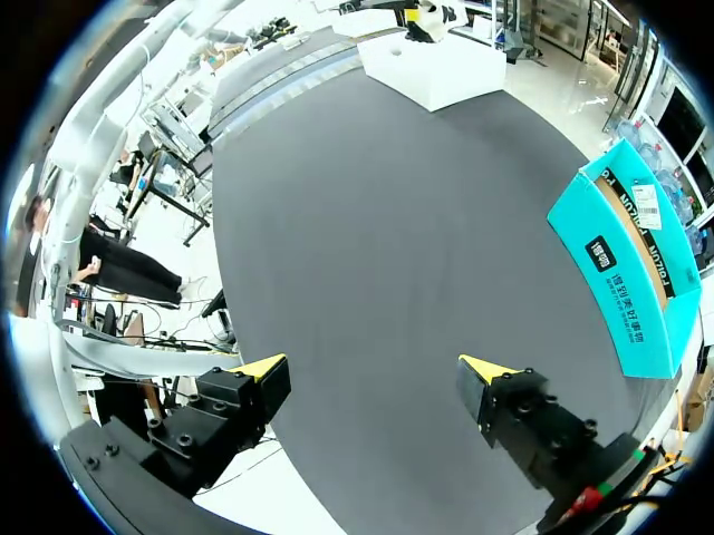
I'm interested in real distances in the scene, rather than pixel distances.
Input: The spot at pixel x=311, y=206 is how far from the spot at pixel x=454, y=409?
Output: 483 millimetres.
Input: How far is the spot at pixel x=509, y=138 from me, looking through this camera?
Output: 430 millimetres.
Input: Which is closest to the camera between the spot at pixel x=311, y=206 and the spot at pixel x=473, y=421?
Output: The spot at pixel x=473, y=421.
